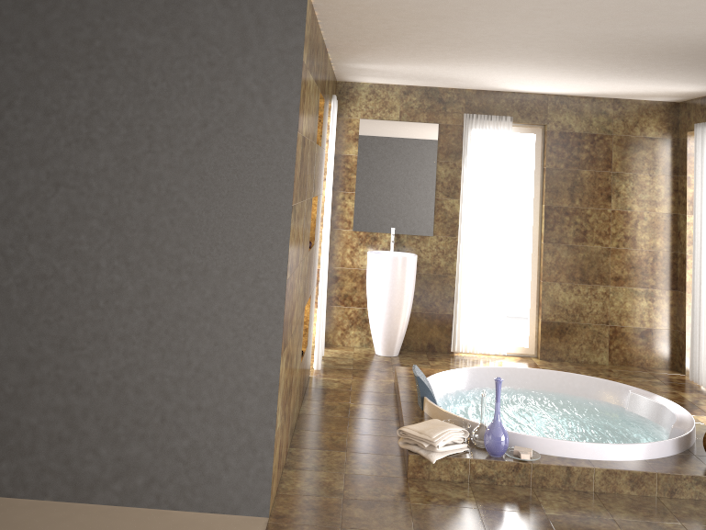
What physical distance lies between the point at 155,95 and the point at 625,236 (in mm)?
5283

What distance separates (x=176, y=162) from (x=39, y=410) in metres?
1.32

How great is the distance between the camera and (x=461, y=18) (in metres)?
4.26

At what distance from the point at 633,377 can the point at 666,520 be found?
3198 mm

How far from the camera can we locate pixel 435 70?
6.41 meters

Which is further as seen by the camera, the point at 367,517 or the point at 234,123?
the point at 367,517

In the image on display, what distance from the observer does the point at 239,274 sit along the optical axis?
156 inches

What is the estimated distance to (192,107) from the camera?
3.88 metres

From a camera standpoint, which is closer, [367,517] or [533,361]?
[367,517]

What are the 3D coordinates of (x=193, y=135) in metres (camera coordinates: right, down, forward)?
(-0.79, -0.63, 3.89)

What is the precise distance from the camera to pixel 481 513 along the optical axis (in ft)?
14.1

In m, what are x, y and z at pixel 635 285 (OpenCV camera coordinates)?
(2.67, 0.18, 7.76)

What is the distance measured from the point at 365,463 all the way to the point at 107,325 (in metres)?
1.71

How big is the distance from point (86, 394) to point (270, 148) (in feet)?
4.73

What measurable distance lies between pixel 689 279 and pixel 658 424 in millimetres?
2283

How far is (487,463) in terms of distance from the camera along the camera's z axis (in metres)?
4.66

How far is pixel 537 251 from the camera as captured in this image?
785 cm

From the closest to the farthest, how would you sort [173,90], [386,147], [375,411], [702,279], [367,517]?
[173,90] < [367,517] < [375,411] < [702,279] < [386,147]

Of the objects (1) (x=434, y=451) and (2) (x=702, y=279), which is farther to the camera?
(2) (x=702, y=279)

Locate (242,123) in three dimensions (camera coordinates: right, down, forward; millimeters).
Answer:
(-546, -683, 3880)

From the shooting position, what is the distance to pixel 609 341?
25.7 ft

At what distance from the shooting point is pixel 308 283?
223 inches

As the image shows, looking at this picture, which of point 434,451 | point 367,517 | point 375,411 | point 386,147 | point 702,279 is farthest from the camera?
point 386,147
